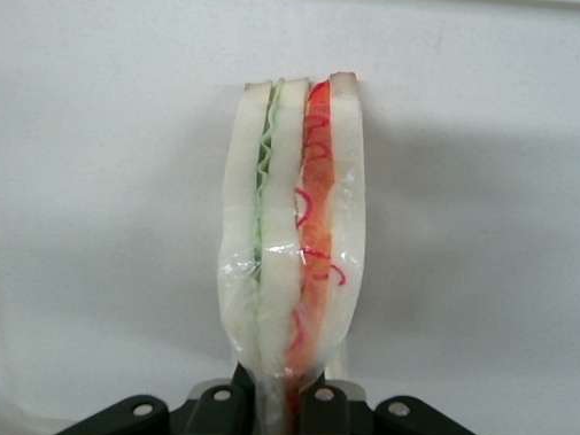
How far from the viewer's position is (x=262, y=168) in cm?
14.6

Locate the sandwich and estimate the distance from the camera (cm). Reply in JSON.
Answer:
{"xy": [292, 233], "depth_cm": 13.1}

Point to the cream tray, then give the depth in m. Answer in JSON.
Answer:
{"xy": [523, 224], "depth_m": 0.209}

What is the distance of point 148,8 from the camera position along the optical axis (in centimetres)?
19.3

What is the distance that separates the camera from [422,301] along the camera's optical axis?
0.228 meters

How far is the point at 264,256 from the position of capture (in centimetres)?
12.8

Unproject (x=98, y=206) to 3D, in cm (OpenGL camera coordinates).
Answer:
(-9.4, 0.6, -22.6)

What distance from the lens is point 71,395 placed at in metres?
0.269

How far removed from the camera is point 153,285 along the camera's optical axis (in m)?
0.239

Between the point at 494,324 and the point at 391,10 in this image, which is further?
the point at 494,324

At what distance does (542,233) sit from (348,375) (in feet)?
0.417

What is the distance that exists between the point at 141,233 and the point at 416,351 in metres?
0.158

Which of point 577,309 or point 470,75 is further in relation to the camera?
point 577,309

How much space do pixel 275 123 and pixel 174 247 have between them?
0.333 ft

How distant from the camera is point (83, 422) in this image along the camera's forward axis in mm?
108

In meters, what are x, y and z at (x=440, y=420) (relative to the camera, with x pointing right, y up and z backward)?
(0.036, -0.048, -0.103)

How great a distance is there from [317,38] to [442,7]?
2.12 inches

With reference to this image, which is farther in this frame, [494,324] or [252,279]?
[494,324]

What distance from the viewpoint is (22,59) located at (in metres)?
0.205
